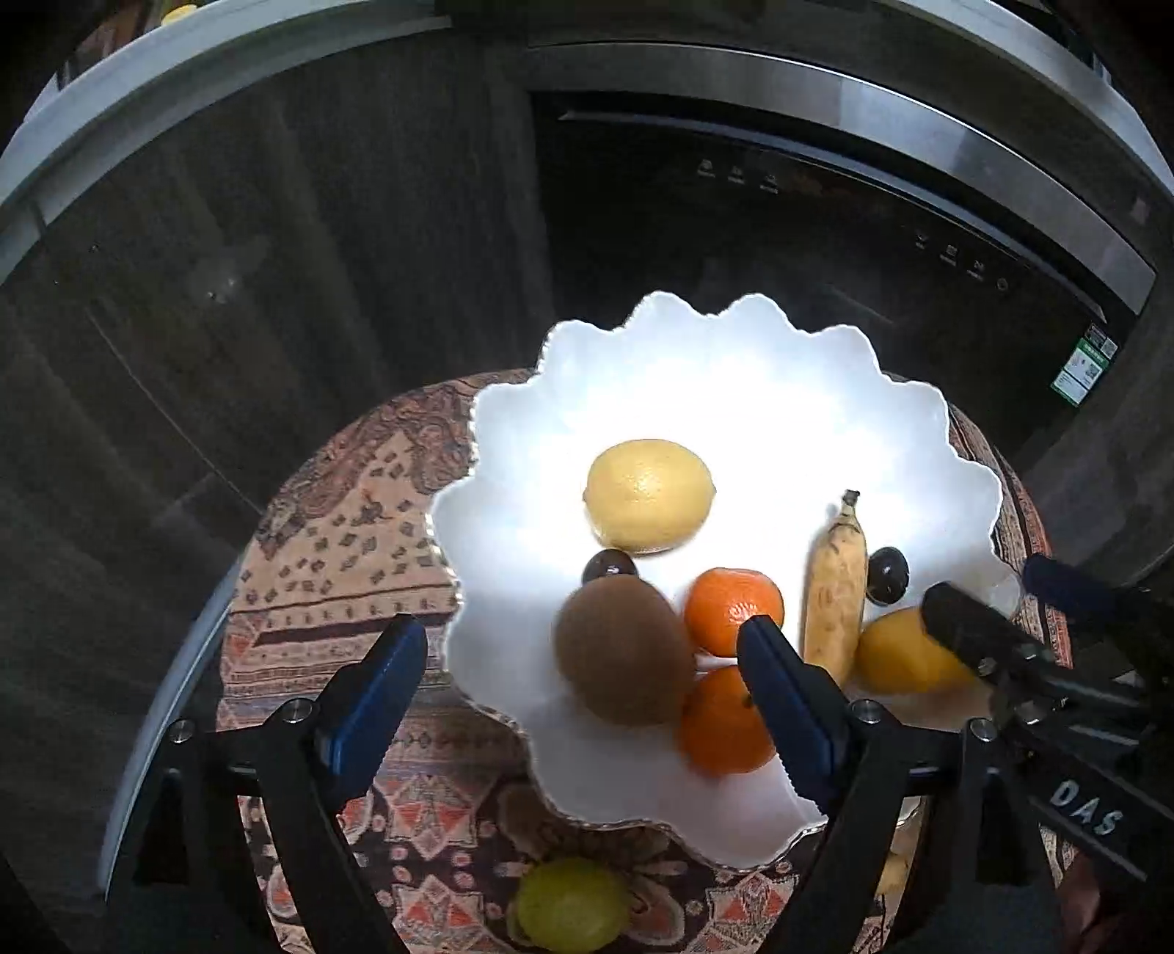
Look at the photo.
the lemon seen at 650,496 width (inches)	2.4
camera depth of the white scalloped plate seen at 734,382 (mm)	251
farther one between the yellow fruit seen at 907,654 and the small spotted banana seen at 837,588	small spotted banana
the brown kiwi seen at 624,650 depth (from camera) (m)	0.154
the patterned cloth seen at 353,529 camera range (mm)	255
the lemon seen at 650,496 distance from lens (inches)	7.6
